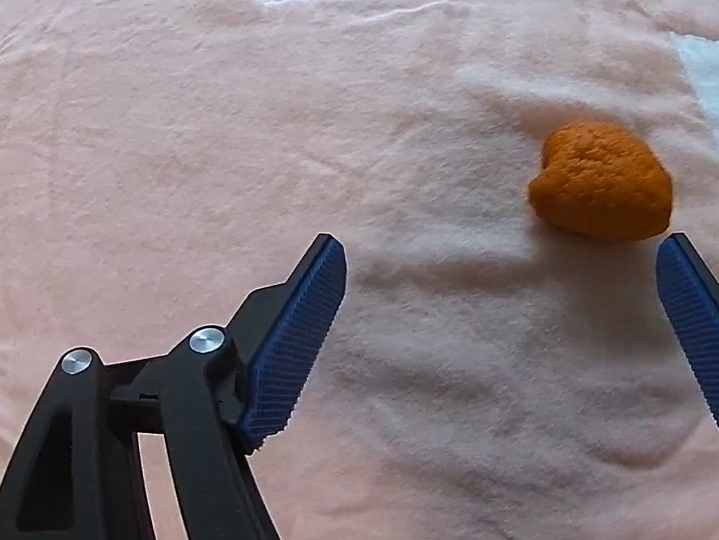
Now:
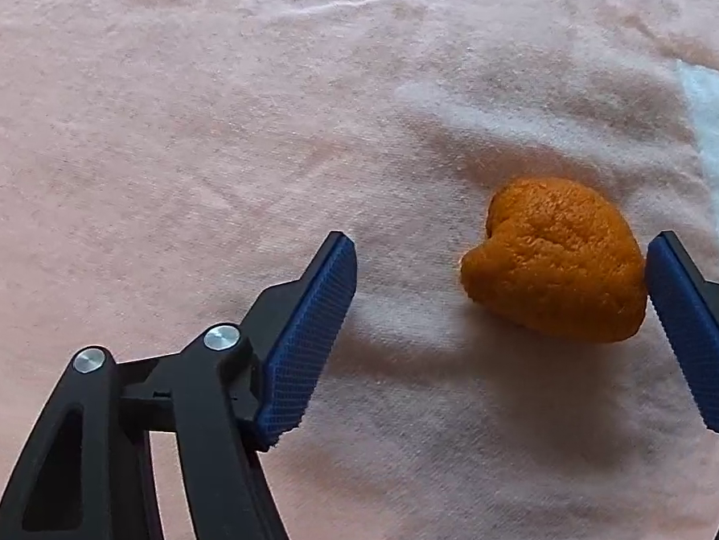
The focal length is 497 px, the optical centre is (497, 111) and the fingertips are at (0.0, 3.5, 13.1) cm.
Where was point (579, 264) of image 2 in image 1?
[615, 172]
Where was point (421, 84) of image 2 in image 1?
[475, 65]
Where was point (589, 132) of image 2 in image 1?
[609, 90]
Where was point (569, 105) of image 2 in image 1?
[591, 71]
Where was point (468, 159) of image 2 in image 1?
[521, 116]
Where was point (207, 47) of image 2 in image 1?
[293, 53]
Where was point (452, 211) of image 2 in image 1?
[515, 156]
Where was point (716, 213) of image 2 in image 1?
[718, 145]
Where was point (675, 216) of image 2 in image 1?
[686, 148]
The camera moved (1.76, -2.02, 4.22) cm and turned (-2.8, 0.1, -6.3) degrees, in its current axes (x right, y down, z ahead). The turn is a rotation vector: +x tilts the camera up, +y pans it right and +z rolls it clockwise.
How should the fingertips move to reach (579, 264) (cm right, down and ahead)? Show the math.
Match in image 1: (615, 172)
Lens distortion: small
Without the rotation = (615, 172) rotated by (2.8, -0.1, 6.3) degrees = (607, 160)
Parallax in y = 160 - 264 = -104 px
Pixels from centre = 160 - 111 = 49 px
Depth = (focal length * move down - pixels from centre * move ahead) / parallax = (497 * (-2.02) - 49 * 4.22) / (-104) = (-1003.94 - 206.78) / (-104) = -1210.72 / (-104) = 11.6 cm
Right of the camera ~ 2.0 cm
Down from the camera ~ 3.7 cm
From the fingertips = (right, down, depth) - fingertips = (2.0, 3.7, 11.6) - (0.0, 3.5, 13.1) = (2.0, 0.2, -1.5) cm
Between the fingers? maybe
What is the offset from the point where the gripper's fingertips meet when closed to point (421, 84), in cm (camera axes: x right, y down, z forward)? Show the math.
Match in image 1: (475, 65)
Lens distortion: small
Without the rotation = (475, 65) rotated by (2.8, -0.1, 6.3) degrees = (481, 38)
Parallax in x = 481 - 421 = 60 px
Pixels from centre = 481 - 497 = -16 px
Depth = (focal length * move right - pixels from centre * move ahead) / parallax = (497 * 1.76 - (-16) * 4.22) / 60 = (874.72 - (-67.52)) / 60 = 942.24 / 60 = 15.7 cm
Right of the camera = (x - centre x) * depth / focal length = (421 - 497) * 15.7 / 497 = -2.4 cm
Down from the camera = (y - centre y) * depth / focal length = (84 - 111) * 15.7 / 497 = -0.9 cm
From the fingertips = (right, down, depth) - fingertips = (-2.4, -0.9, 15.7) - (0.0, 3.5, 13.1) = (-2.4, -4.4, 2.6) cm
Between the fingers? no
